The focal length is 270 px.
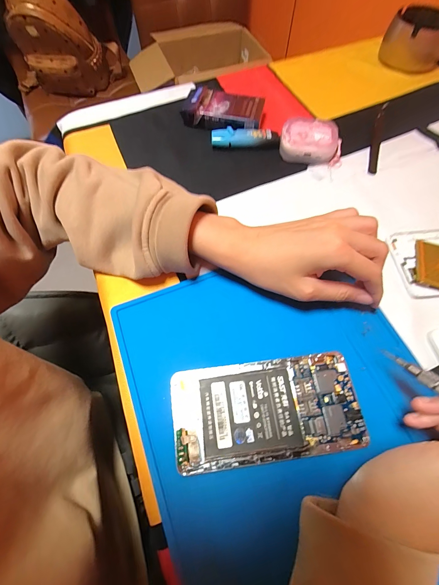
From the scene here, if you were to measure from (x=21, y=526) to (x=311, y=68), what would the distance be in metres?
0.660

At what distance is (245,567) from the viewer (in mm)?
168

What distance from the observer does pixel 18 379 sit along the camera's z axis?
0.780ft

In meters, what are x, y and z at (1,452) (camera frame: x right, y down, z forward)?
(-0.194, 0.142, 0.242)

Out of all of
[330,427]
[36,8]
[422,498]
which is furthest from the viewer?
[36,8]

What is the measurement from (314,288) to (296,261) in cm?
2.9

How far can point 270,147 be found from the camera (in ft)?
1.122

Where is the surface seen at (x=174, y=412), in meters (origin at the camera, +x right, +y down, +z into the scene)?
(-0.034, 0.093, 0.209)

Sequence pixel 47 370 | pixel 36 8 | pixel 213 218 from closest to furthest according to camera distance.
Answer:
pixel 213 218 < pixel 47 370 < pixel 36 8

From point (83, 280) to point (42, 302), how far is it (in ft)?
0.225

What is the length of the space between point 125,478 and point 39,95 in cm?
122.2

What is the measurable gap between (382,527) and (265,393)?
0.099 metres

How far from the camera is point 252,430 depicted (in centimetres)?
20.4

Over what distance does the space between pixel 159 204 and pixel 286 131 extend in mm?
198

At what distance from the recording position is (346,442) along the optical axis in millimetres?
198

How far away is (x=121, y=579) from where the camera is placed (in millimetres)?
280

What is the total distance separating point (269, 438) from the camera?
7.92 inches

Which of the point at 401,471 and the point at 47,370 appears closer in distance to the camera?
the point at 401,471

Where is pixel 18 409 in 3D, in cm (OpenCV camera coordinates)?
(-18.3, 10.7, 24.8)

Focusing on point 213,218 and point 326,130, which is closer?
point 213,218

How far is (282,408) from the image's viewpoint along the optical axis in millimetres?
210

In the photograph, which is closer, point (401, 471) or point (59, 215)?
point (401, 471)

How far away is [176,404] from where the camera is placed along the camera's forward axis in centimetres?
21.3
